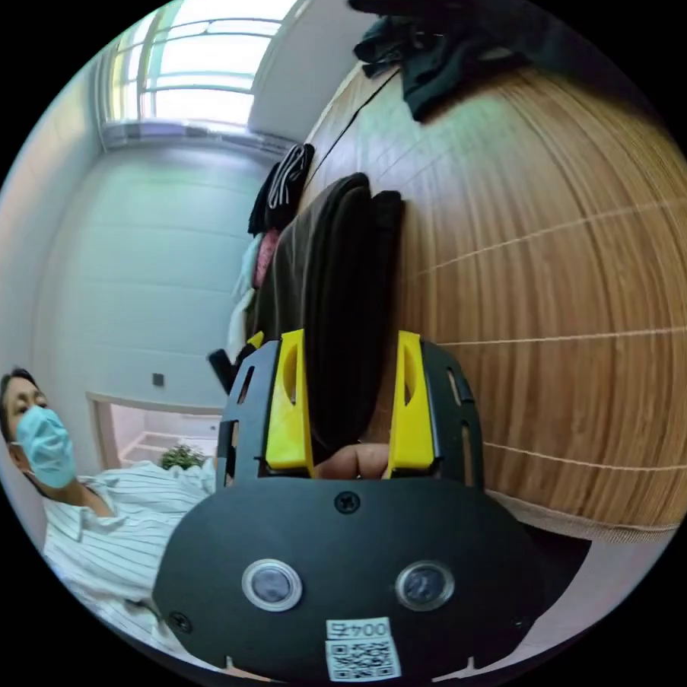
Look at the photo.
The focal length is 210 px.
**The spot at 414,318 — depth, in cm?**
Roughly 20.9 cm.

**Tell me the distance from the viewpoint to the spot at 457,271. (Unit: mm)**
Roughly 166 mm.

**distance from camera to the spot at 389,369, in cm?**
Roughly 23.4 cm.

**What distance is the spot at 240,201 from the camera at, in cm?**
Roughly 190.7 cm.

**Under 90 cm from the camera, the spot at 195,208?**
No.

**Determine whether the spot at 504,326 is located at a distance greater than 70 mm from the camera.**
Yes.

